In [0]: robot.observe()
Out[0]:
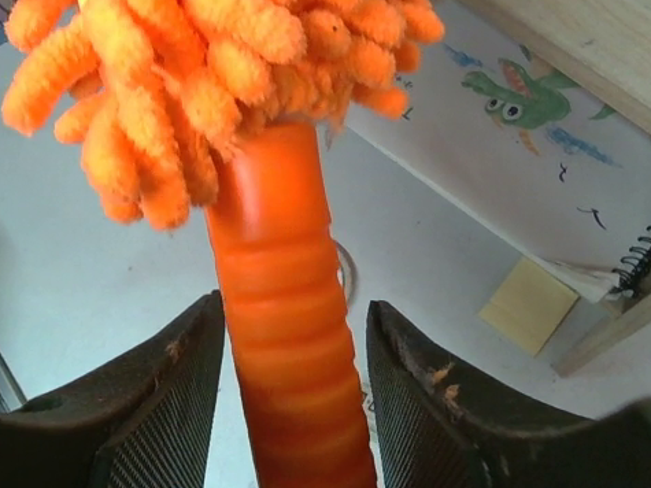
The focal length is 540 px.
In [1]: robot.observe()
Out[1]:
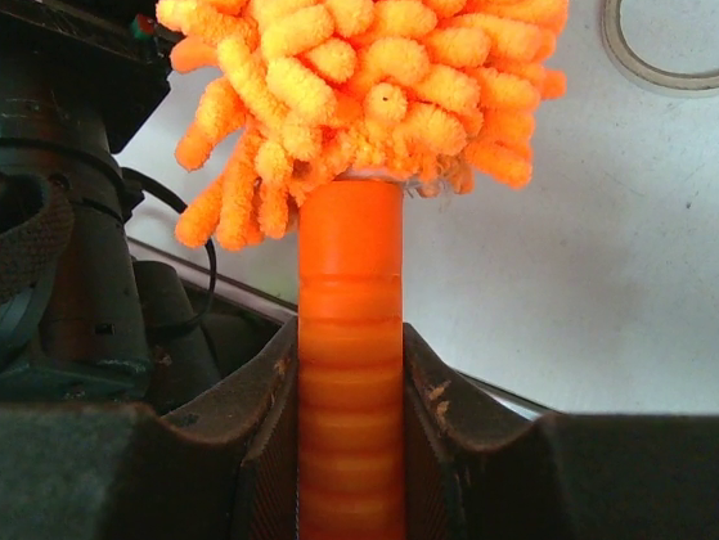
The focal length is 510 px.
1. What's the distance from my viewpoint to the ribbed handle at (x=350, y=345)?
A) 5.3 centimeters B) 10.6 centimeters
B)
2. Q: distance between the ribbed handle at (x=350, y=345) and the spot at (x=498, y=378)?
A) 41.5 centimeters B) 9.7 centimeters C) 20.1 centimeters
C)
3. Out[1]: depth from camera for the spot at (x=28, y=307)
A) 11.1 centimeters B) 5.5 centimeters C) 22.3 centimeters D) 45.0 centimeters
A)
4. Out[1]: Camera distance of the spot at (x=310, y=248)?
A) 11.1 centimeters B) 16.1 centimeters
A)
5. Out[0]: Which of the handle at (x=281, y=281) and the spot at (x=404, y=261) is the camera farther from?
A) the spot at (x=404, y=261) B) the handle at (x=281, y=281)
A)
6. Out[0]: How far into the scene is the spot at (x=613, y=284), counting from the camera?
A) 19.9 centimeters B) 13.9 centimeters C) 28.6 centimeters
C)
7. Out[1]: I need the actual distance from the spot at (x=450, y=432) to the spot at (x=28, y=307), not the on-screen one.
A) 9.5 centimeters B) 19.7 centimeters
A)
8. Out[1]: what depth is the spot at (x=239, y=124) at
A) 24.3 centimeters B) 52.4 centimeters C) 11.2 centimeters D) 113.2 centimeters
C)
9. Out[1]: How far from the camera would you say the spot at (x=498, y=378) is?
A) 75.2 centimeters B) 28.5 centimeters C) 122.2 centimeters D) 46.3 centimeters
B)
